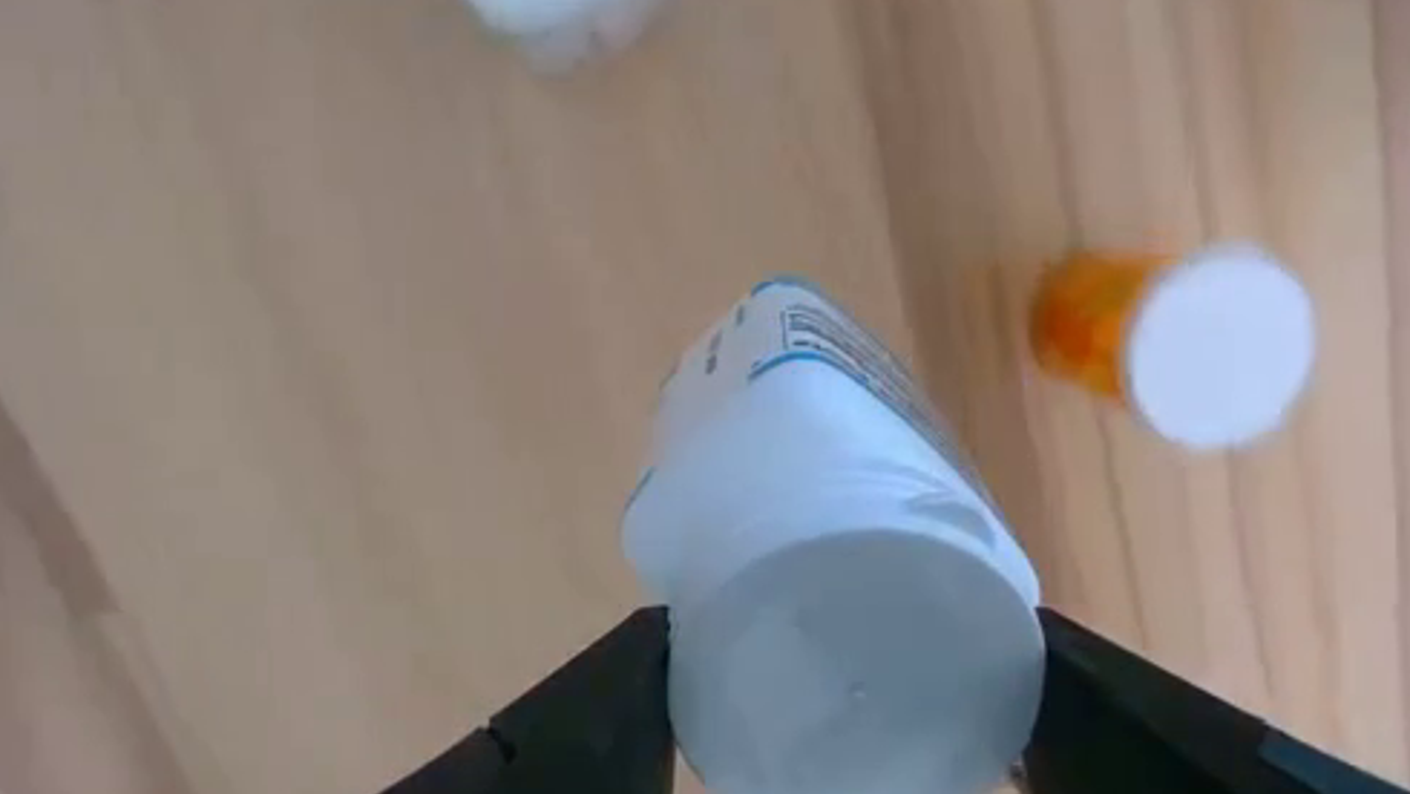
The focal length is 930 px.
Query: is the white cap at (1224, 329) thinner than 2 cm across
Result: no
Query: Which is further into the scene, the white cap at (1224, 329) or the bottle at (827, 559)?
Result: the white cap
